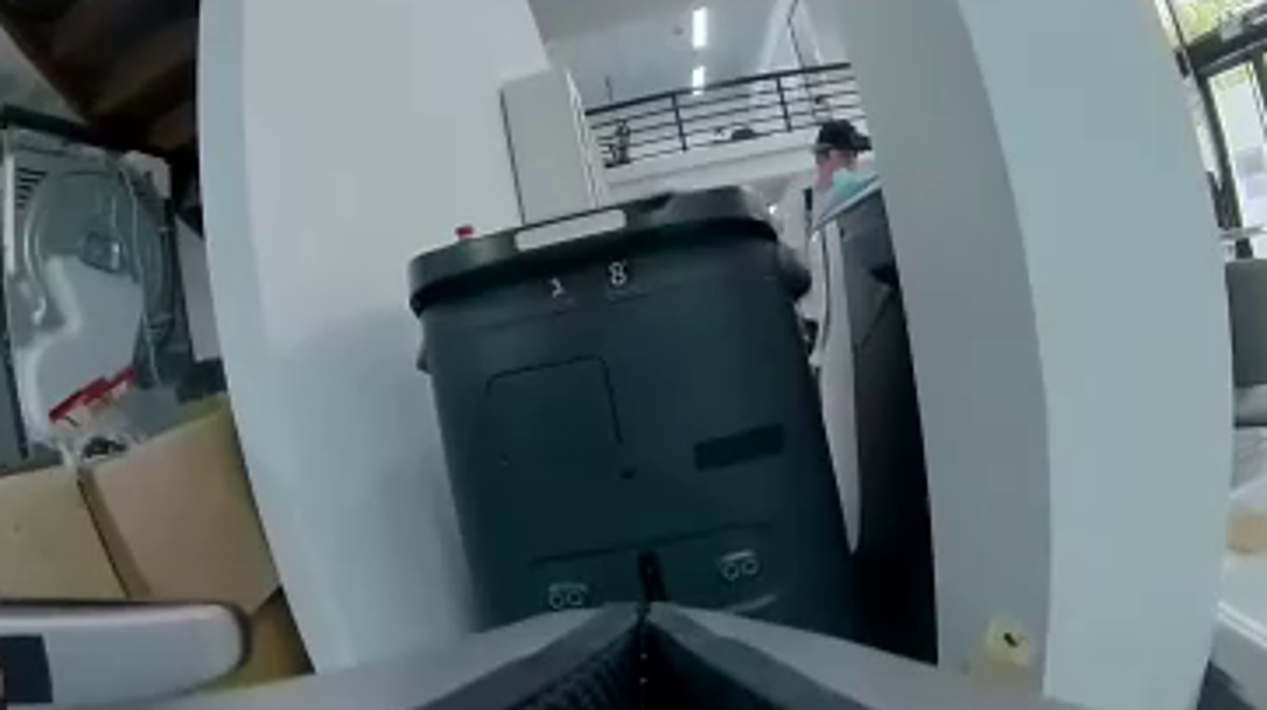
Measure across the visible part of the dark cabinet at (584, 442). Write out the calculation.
True span ≈ 51.1 cm
Edge pixels: (446, 464), (816, 406)
Apparent span = sqrt((816 - 446)^2 + (464 - 406)^2) = 375 px
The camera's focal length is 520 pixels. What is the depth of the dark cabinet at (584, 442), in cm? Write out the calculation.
Depth = focal length * true span / apparent span = 520 * 51.1 / 375 = 70.9 cm
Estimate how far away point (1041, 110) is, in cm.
30.0
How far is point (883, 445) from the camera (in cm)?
92.9
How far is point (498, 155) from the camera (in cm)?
173.8
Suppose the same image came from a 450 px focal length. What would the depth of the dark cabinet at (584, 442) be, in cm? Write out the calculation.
Depth = focal length * true span / apparent span = 450 * 51.1 / 375 = 61.3 cm
